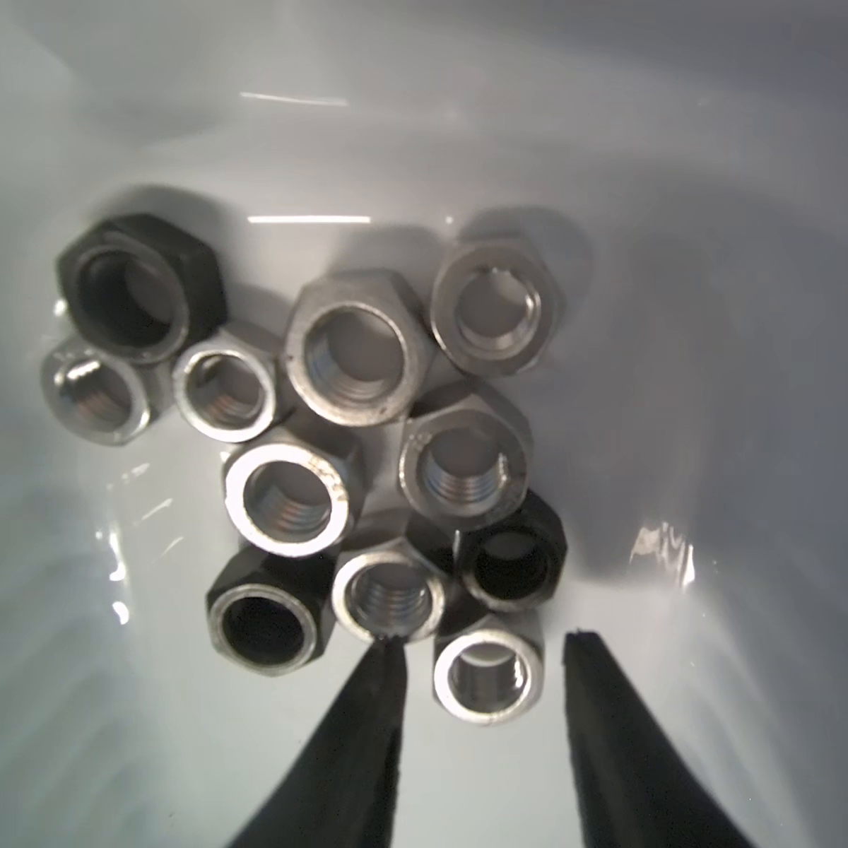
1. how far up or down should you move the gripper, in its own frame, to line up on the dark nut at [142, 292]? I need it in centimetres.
Up by 6.9 centimetres
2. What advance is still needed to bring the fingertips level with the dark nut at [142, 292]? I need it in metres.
0.016 metres
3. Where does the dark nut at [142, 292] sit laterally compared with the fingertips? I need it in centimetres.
Left by 5.6 centimetres
